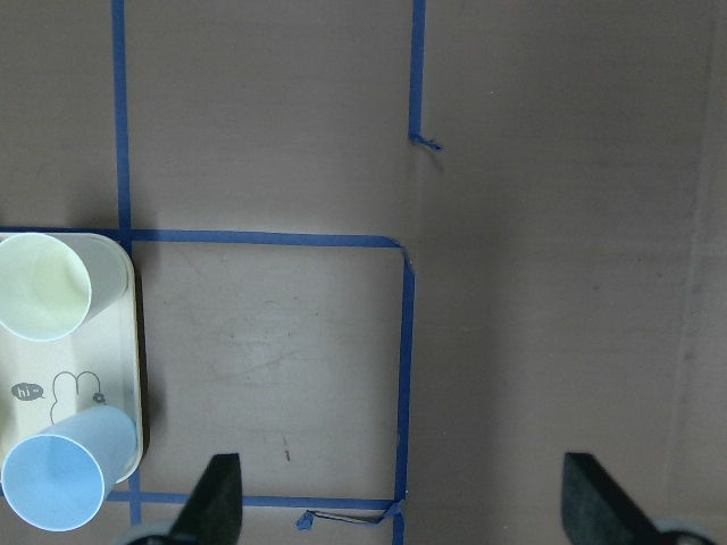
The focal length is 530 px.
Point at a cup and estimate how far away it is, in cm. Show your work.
Pixel: (61, 471)
Edge pixels: (53, 426), (95, 514)
Span in pixels = √((95 − 53)² + (514 − 426)²) = 98 px
Real span ≈ 7.4 cm
Depth = focal length × real span ÷ span in pixels = 530 × 7.4 ÷ 98 = 40.0 cm
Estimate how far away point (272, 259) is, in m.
0.45
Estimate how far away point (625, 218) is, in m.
0.44
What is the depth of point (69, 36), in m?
0.42
